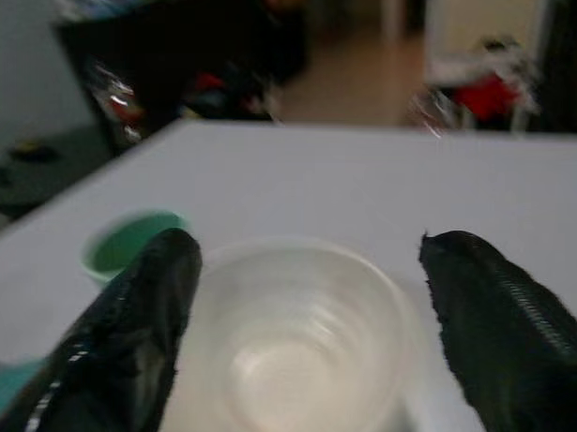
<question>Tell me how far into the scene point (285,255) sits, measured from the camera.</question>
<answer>11 inches</answer>
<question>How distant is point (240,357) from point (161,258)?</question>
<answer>8 inches</answer>
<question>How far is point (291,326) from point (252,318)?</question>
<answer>1 inch</answer>
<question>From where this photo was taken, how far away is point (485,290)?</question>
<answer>3 inches</answer>
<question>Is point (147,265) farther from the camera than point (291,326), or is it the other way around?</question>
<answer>point (291,326)</answer>
